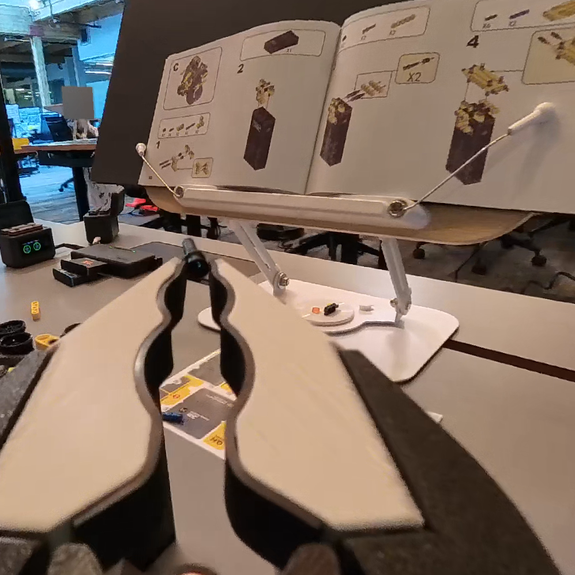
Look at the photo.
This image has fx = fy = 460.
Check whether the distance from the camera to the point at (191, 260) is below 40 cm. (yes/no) Yes
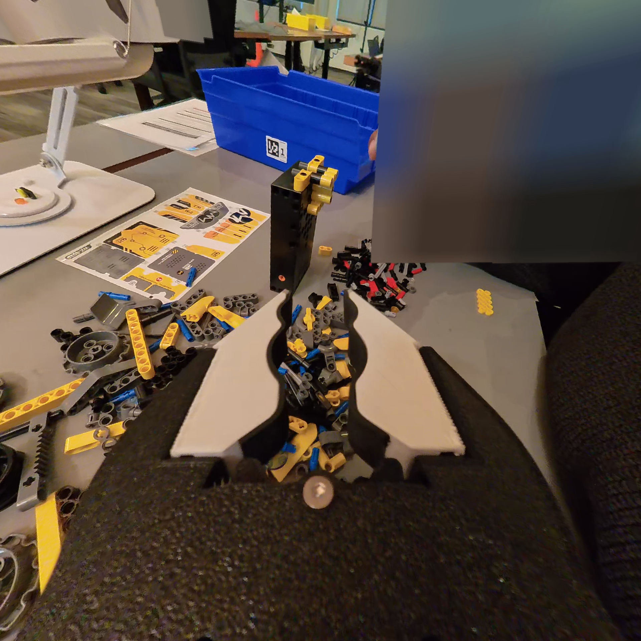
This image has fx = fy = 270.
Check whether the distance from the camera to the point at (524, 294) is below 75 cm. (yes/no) Yes
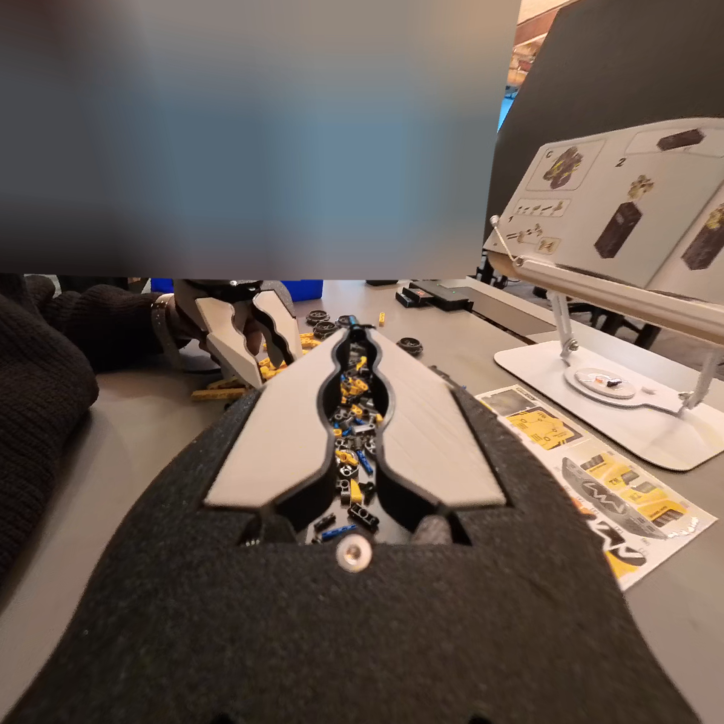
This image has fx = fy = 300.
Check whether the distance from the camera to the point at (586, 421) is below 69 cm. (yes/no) Yes
